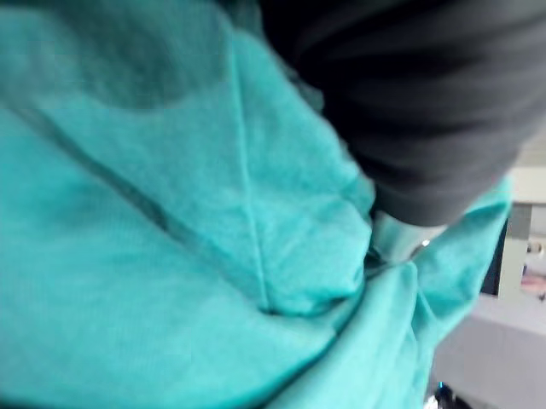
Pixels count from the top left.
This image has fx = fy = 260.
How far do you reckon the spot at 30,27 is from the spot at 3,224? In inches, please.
approx 1.1 in

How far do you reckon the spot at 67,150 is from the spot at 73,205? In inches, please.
approx 0.3 in

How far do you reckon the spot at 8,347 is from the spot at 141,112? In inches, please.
approx 1.6 in

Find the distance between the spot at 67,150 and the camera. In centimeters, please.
It's 3.9 cm away.

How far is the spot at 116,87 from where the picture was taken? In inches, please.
1.7 in or so.

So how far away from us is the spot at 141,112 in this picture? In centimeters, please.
That's 4.4 cm.

